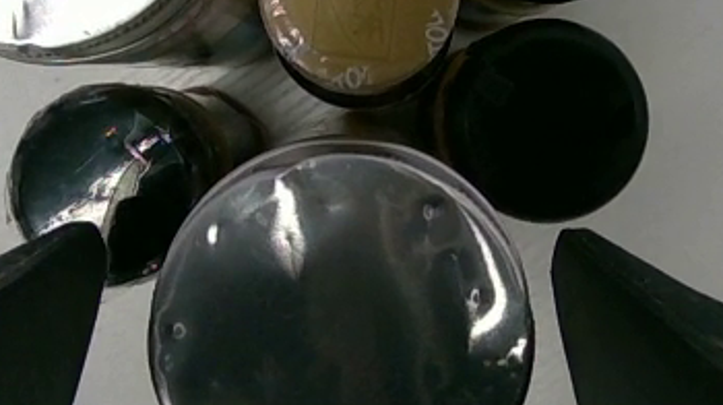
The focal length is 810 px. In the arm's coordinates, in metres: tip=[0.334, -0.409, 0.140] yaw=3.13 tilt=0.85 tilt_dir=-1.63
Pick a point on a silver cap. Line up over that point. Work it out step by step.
Silver cap: at (346, 339)
Where the gripper would land: (327, 243)
Offset right in the image: about 0.002 m
Offset up in the image: about -0.009 m
Image right, in the arm's axes = (cos(yaw), sin(yaw)) = (cos(3.13), sin(3.13)) = (-1.000, 0.012)
Image up, in the arm's axes = (-sin(yaw), cos(yaw)) = (-0.012, -1.000)
Move = offset right * image right + offset up * image up = 0.002 * (-1.000, 0.012) + (-0.009) * (-0.012, -1.000) = (-0.002, 0.009) m
Goal = tip + move = (0.334, -0.409) + (-0.002, 0.009) = (0.332, -0.400) m
Distance to move = sqrt((-0.002)^2 + 0.009^2) = 0.009 m
Lined up to begin with (within 0.02 m)? 0.009 < 0.02, so yes
